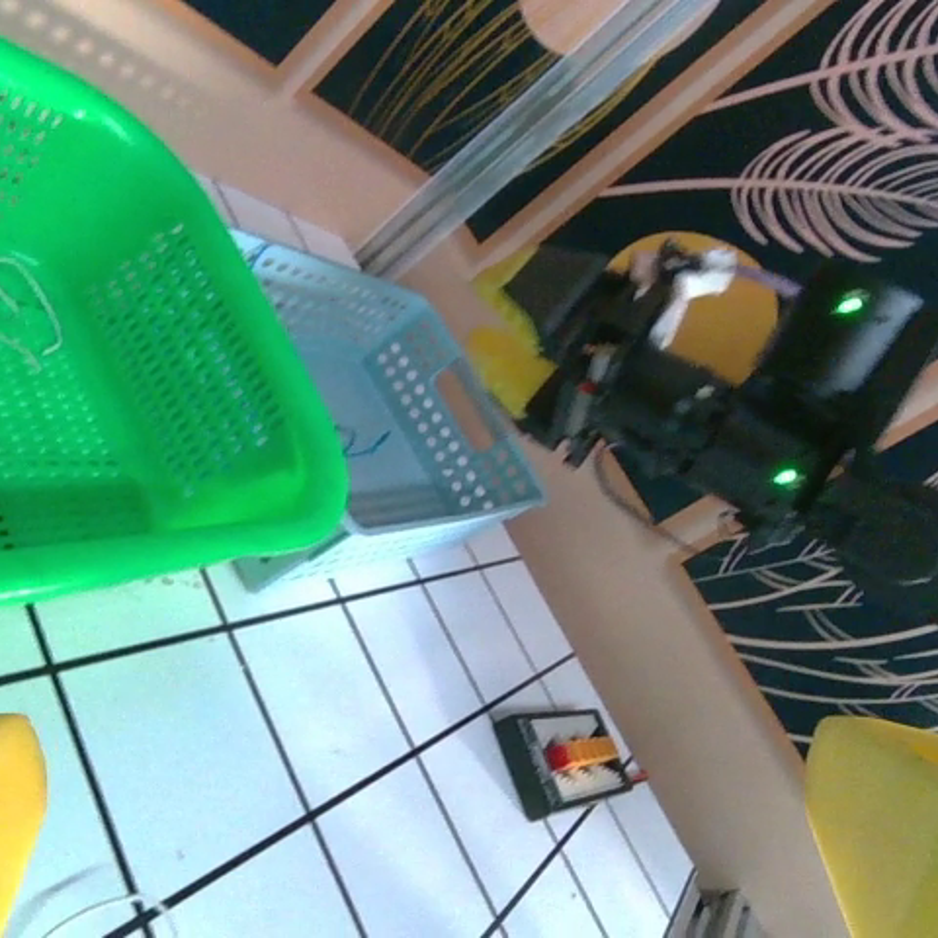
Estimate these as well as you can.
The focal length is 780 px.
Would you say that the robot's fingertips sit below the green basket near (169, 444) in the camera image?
Yes.
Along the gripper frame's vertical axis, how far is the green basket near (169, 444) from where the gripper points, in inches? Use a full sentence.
The TCP, moving up or down in the gripper frame to center on the green basket near (169, 444), needs to go 3.6 inches down.
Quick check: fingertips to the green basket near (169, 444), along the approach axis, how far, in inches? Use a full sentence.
The green basket lies ahead of the gripper tips, along the gripper axis, by 11.6 inches.
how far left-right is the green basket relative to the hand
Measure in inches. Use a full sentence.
The sideways correction needed to align the end effector with the green basket is 5.0 inches left.
